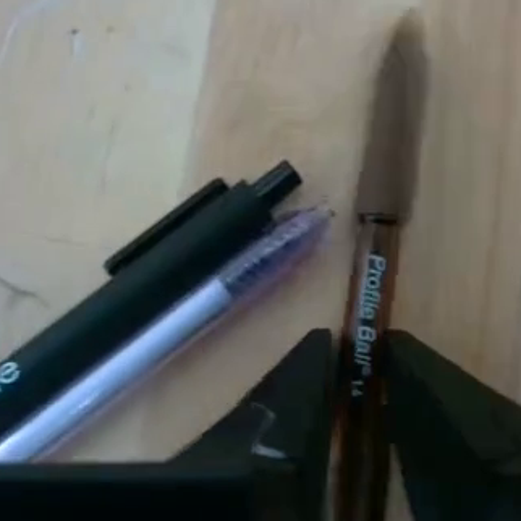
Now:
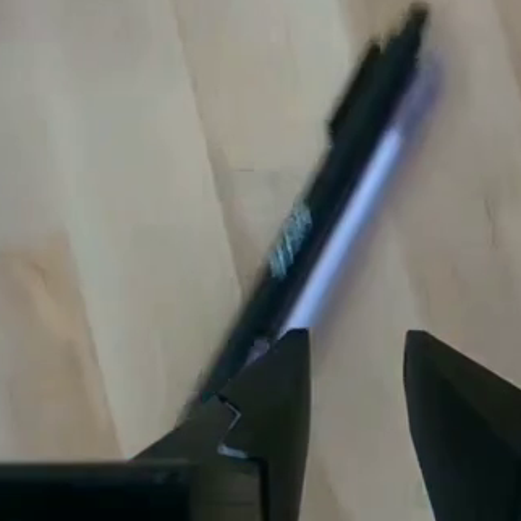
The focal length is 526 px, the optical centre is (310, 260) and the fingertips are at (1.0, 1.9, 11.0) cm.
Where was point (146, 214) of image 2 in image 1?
out of view
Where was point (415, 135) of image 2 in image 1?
[249, 292]
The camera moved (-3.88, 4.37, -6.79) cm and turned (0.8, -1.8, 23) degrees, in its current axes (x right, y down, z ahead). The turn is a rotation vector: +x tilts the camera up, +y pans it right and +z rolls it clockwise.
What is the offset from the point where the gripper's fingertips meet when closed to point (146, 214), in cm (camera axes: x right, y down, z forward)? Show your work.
Same point in image 1: out of view, so can't triangulate
Depth by eye: about 14.9 cm
Right of the camera = (x - centre x) * depth / focal length = (146 - 310) * 14.9 / 526 = -4.6 cm
Down from the camera = (y - centre y) * depth / focal length = (214 - 260) * 14.9 / 526 = -1.3 cm
From the fingertips = (right, down, depth) - fingertips = (-4.6, -1.3, 14.9) - (1.0, 1.9, 11.0) = (-5.6, -3.2, 3.9) cm
Between the fingers? no
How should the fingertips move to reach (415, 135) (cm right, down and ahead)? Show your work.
Same point in image 1: (249, 292)
Lens distortion: small
Without the rotation = (249, 292) rotated by (-0.8, 1.8, -23) degrees = (284, 317)
Parallax in y = 317 - 135 = 182 px
Pixels from centre = 317 - 260 = 57 px
Depth = (focal length * move down - pixels from centre * move ahead) / parallax = (526 * 4.37 - 57 * (-6.79)) / 182 = (2298.62 - (-387.03)) / 182 = 2685.65 / 182 = 14.8 cm
Right of the camera = (x - centre x) * depth / focal length = (415 - 310) * 14.8 / 526 = 3.0 cm
Down from the camera = (y - centre y) * depth / focal length = (135 - 260) * 14.8 / 526 = -3.5 cm
From the fingertips = (right, down, depth) - fingertips = (3.0, -3.5, 14.8) - (1.0, 1.9, 11.0) = (2.0, -5.4, 3.8) cm
Between the fingers? no
